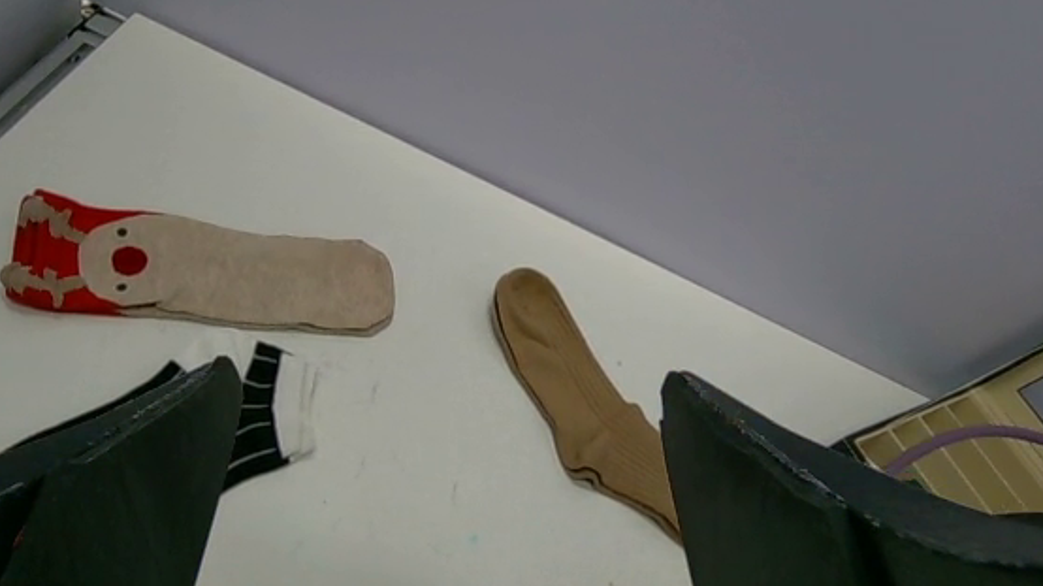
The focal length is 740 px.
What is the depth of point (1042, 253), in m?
0.652
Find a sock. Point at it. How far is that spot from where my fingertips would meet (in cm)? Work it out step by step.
Where the fingertips would meet: pixel (447, 384), depth ~ 14.9 cm
Sock: pixel (85, 259), depth ~ 45.8 cm
Ahead = object depth - fingertip depth = 45.8 - 14.9 = 30.9 cm
Right of the fingertips ~ -23.9 cm
Down from the fingertips ~ -4.1 cm
Total distance = sqrt(ahead**2 + right**2 + down**2) = sqrt(30.9**2 + (-23.9)**2 + (-4.1)**2) = 39.3 cm
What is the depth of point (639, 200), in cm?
68.2
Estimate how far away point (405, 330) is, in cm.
54.8
